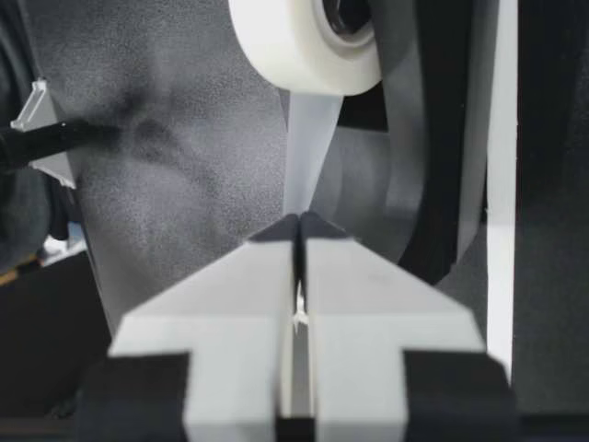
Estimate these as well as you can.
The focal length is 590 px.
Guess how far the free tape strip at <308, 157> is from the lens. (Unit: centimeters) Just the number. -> 16.3
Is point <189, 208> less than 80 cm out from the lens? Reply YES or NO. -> YES
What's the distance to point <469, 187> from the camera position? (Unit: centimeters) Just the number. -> 18.0
